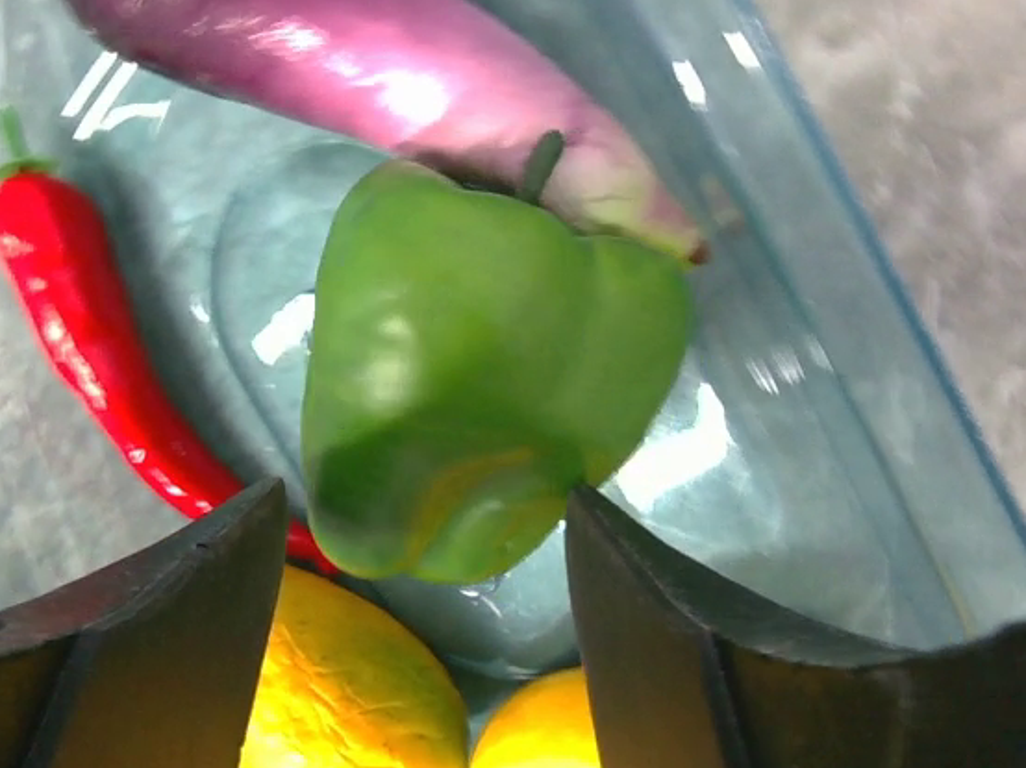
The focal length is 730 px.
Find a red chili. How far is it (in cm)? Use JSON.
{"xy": [49, 230], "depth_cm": 22.0}
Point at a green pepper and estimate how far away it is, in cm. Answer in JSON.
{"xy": [497, 350], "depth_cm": 12.4}
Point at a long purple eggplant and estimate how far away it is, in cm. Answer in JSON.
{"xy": [378, 58], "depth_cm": 13.9}
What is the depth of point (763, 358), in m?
0.183
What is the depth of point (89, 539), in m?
0.304
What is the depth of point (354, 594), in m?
0.239
